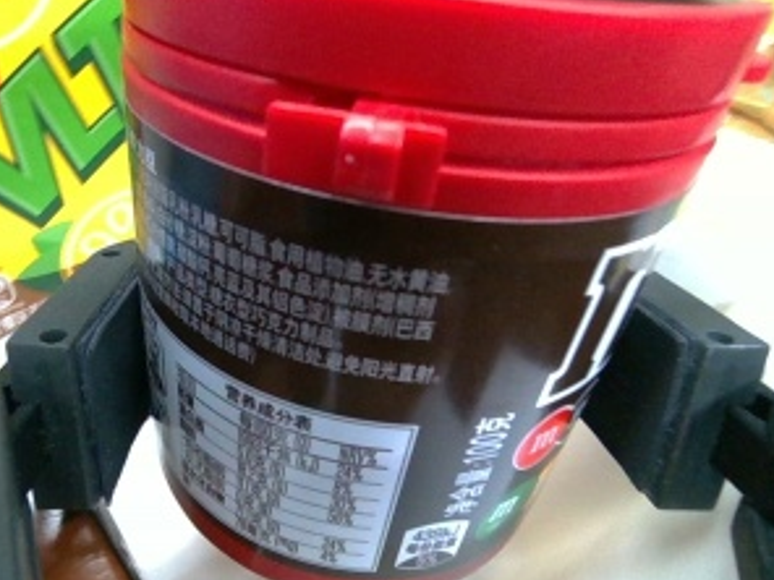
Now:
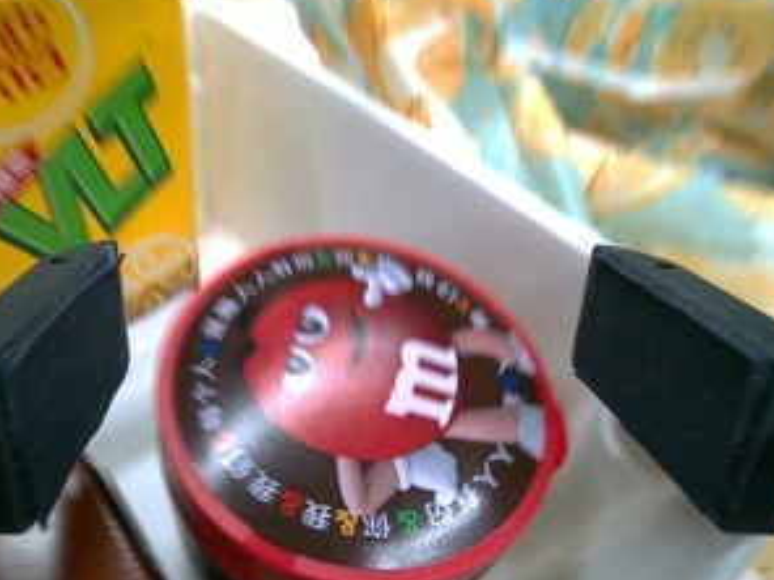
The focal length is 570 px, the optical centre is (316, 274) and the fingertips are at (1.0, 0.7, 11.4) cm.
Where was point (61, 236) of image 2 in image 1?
[24, 178]
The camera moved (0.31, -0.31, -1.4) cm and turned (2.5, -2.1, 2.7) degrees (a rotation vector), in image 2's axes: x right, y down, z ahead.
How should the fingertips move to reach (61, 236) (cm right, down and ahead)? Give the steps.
In image 1: (24, 178)
Lens distortion: small
Corrected for the turn = (24, 178) rotated by (-2.5, 2.1, -2.7) degrees = (48, 218)
Disparity in y = 218 - 236 = -18 px
Pixels from centre = 218 - 274 = -56 px
Depth = (focal length · move down - pixels from centre · move ahead) / disparity = (570 · (-0.31) - (-56) · (-1.4)) / (-18) = (-176.7 - 78.4) / (-18) = -255.1 / (-18) = 14.2 cm
Right of the camera = (x - centre x) · depth / focal length = (61 - 316) · 14.2 / 570 = -6.4 cm
Down from the camera = (y - centre y) · depth / focal length = (236 - 274) · 14.2 / 570 = -0.9 cm
From the fingertips = (right, down, depth) - fingertips = (-6.4, -0.9, 14.2) - (1.0, 0.7, 11.4) = (-7.4, -1.6, 2.8) cm
If I closed now, would that point be between the fingertips? no
